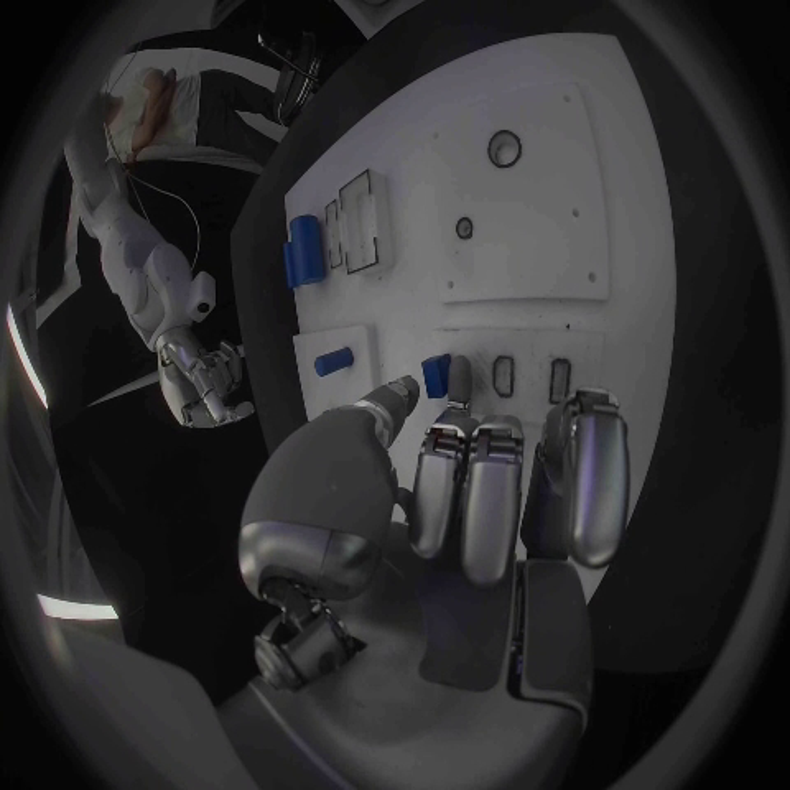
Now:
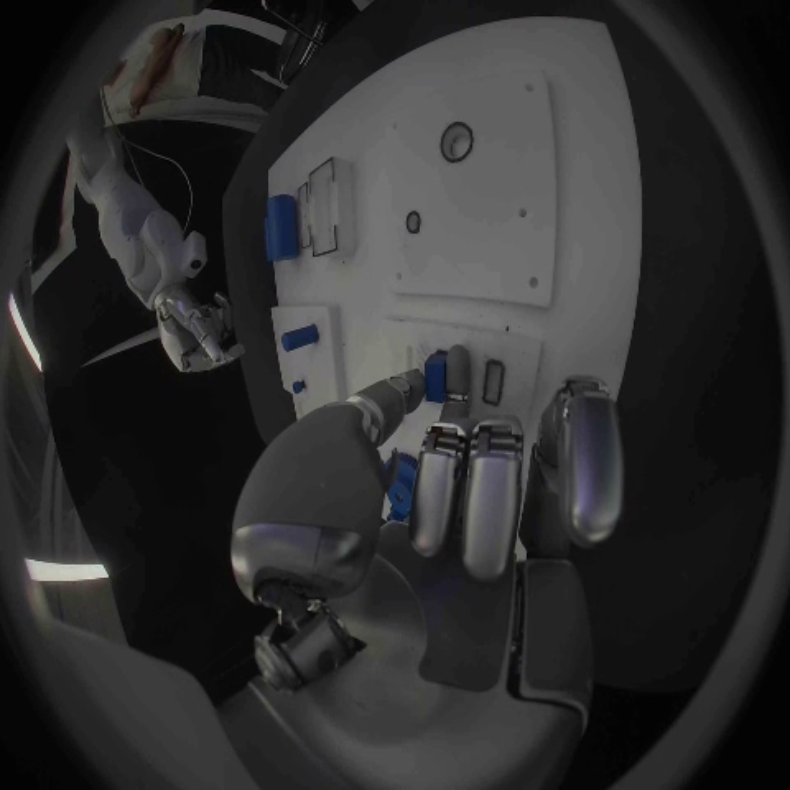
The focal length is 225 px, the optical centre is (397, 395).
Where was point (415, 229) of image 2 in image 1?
[467, 235]
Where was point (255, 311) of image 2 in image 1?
[275, 344]
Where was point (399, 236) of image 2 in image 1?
[448, 243]
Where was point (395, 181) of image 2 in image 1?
[440, 189]
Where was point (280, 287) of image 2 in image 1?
[302, 315]
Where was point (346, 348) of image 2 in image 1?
[385, 370]
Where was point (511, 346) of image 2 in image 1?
[574, 342]
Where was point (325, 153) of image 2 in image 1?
[356, 168]
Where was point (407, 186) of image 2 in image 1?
[454, 193]
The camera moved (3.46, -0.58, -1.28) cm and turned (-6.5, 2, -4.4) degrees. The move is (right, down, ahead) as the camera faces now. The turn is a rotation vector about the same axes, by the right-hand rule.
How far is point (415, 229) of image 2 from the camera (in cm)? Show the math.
Same point in image 1: (467, 235)
Lens distortion: too large to triangulate
Depth by eye ≈ 12.7 cm
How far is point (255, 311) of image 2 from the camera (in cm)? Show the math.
Same point in image 1: (275, 344)
Lens distortion: too large to triangulate
Depth by eye ≈ 35.1 cm
